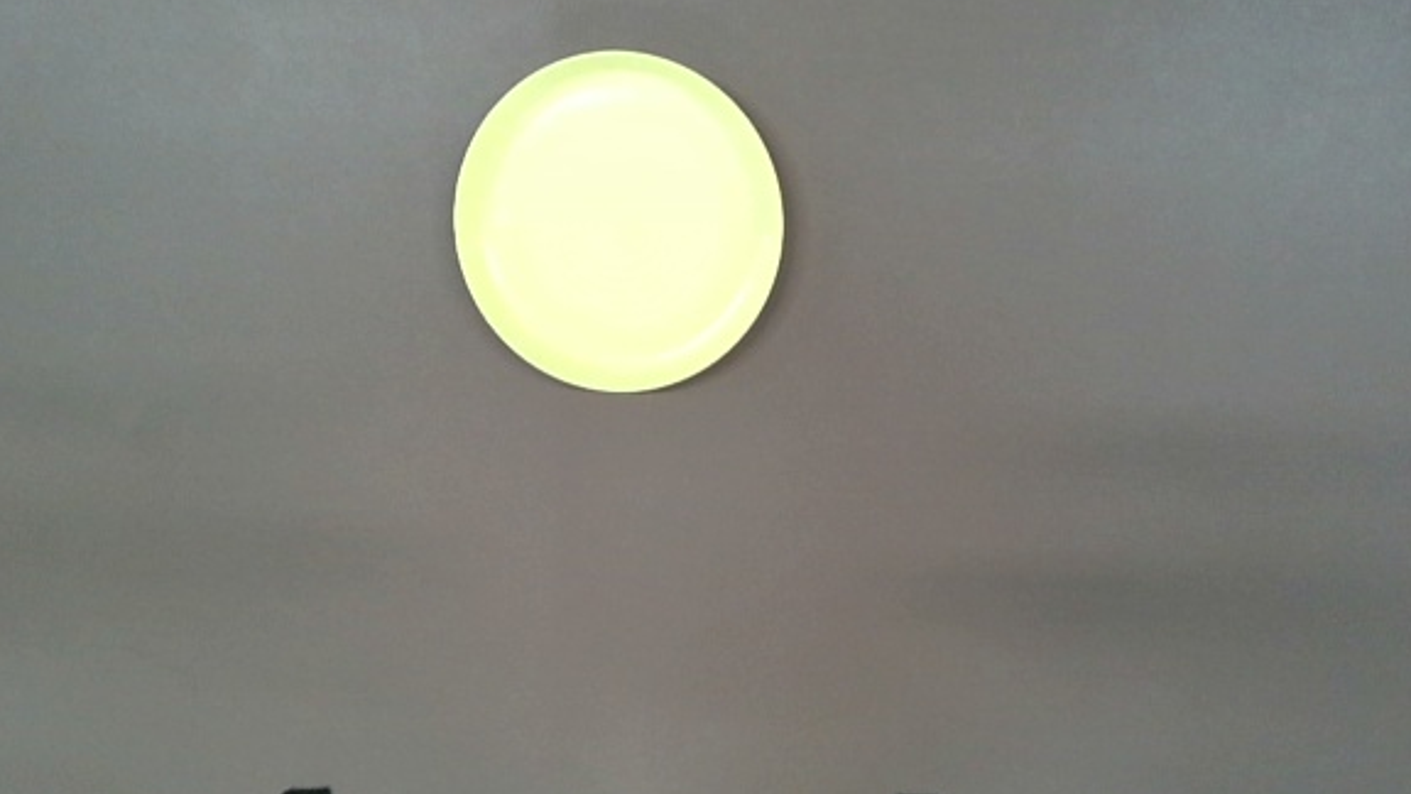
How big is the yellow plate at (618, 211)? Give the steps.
True size: about 18.5 cm
Opposite edges: (499, 102), (737, 340)
Size in the image = sqrt((737 - 499)^2 + (340 - 102)^2) = 337 px
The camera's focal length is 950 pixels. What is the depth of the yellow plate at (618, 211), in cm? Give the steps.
Distance = focal length * true size / size in the image = 950 * 18.5 / 337 = 52.2 cm
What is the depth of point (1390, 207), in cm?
50.7
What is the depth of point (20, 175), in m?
0.57
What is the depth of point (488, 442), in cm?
58.8
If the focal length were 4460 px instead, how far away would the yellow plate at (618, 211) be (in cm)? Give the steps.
Distance = focal length * true size / size in the image = 4460 * 18.5 / 337 = 244.8 cm
